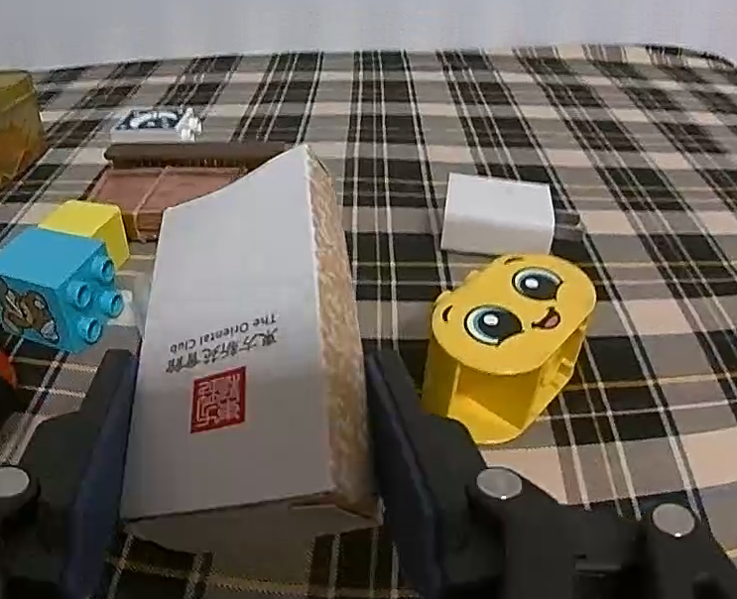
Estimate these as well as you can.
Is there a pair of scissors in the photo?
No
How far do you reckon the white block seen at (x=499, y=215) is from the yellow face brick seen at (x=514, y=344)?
3.5 inches
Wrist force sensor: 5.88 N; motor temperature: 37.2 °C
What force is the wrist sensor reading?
5.88 N
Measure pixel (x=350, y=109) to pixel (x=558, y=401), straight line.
10.1 inches
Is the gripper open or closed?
The gripper is partly open, with its fingers on either side of a white box.
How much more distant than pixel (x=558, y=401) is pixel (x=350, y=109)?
7.5 inches
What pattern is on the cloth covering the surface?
Plaid (checked)
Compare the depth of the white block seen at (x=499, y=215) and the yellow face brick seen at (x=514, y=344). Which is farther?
the white block
